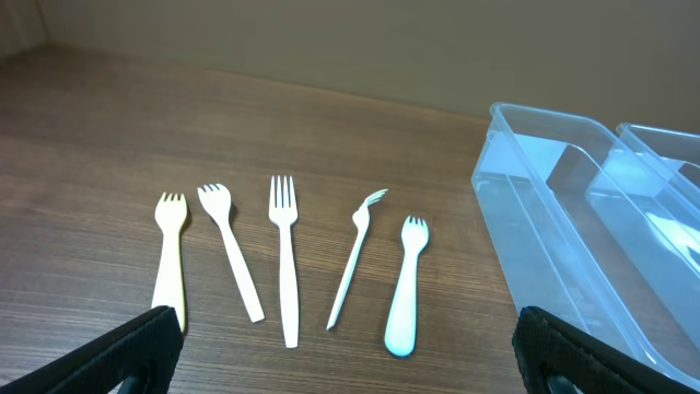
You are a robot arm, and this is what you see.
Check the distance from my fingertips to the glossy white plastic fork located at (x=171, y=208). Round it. The glossy white plastic fork located at (x=171, y=208) is 28 cm away.
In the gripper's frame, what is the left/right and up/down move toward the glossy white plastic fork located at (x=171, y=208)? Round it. To center the glossy white plastic fork located at (x=171, y=208) on the tool axis, the gripper moves 16 cm left and 8 cm down.
